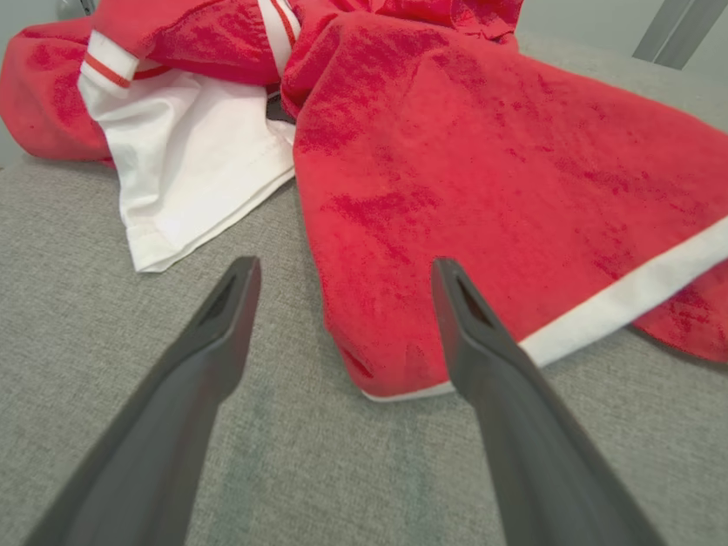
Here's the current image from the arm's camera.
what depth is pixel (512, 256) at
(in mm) It's about 148 millimeters away.
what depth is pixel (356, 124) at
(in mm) It's about 166 millimeters away.
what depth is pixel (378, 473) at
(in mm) It's about 142 millimeters away.
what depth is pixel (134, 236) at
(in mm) It's about 164 millimeters away.
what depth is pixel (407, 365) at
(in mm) It's about 132 millimeters away.
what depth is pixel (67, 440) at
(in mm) It's about 137 millimeters away.
